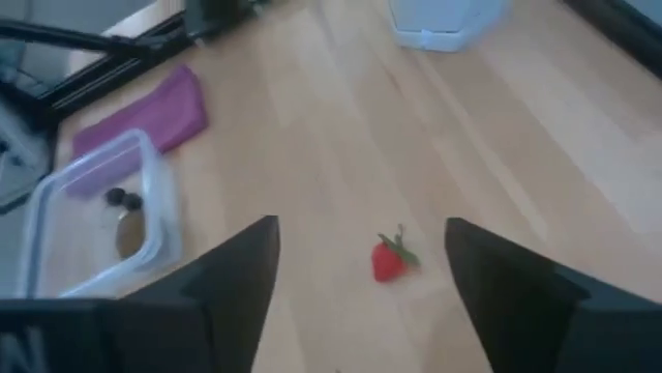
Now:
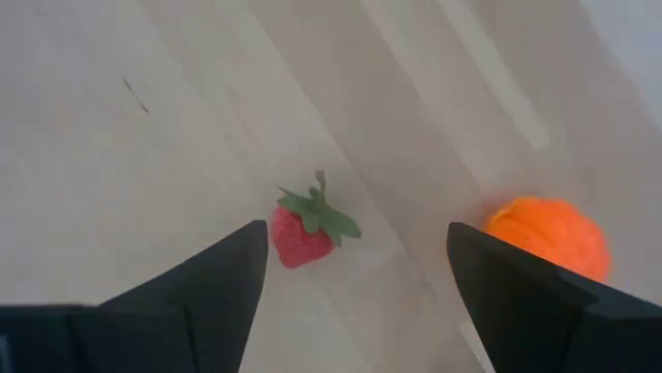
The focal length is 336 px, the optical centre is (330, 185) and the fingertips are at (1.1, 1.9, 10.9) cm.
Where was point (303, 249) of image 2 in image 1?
[387, 266]
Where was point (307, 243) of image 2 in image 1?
[390, 263]
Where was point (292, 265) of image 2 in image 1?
[379, 280]
